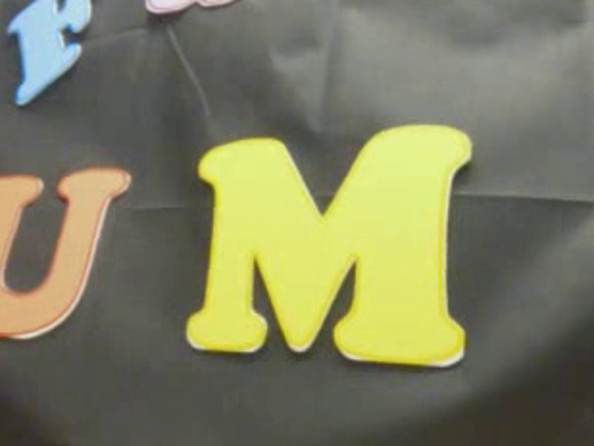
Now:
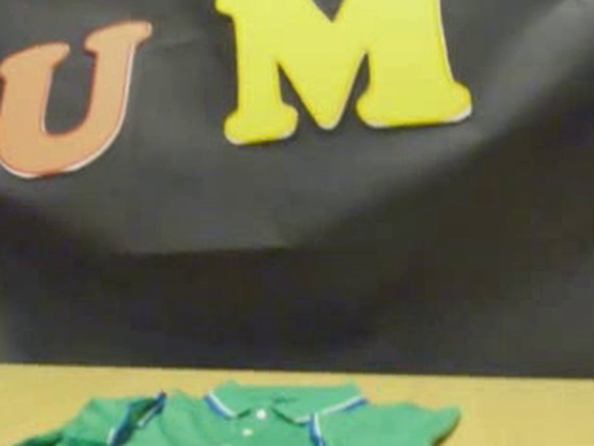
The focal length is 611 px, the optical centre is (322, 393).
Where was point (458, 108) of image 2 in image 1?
[448, 351]
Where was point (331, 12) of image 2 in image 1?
[323, 202]
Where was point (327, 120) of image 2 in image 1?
[299, 340]
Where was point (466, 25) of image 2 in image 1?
[474, 241]
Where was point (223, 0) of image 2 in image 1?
[208, 164]
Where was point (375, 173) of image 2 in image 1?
[342, 416]
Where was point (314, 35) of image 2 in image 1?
[299, 230]
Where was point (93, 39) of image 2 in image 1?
[68, 181]
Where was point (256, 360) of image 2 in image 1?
out of view
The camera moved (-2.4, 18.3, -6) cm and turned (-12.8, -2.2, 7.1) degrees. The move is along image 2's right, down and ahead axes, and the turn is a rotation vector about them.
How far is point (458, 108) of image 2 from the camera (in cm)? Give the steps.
Same point in image 1: (448, 351)
Lens distortion: too large to triangulate
Depth ~ 66.7 cm
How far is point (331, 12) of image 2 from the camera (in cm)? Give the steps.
Same point in image 1: (323, 202)
Lens distortion: too large to triangulate
Depth ~ 68.1 cm
